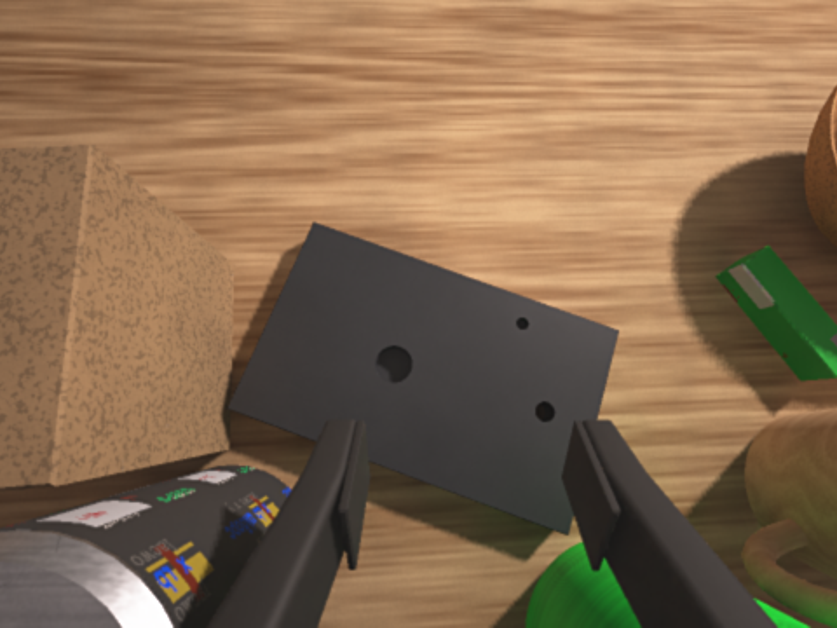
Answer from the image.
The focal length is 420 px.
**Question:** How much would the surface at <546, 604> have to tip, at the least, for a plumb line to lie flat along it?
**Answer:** 3°

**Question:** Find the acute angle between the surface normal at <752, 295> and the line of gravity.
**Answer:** 89°

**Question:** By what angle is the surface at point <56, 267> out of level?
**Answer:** 0°

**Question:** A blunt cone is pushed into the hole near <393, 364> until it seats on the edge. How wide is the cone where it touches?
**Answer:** 0.016 m

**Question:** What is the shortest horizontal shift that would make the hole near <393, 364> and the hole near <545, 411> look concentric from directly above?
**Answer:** 0.069 m

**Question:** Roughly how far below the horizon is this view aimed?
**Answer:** 77°

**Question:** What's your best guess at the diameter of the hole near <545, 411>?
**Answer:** 0.009 m

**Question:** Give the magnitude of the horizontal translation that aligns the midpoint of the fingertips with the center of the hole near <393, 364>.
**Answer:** 0.038 m

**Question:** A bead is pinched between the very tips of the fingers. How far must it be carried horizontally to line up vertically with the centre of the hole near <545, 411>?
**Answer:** 0.045 m

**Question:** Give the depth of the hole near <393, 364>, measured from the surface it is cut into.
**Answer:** 0.008 m

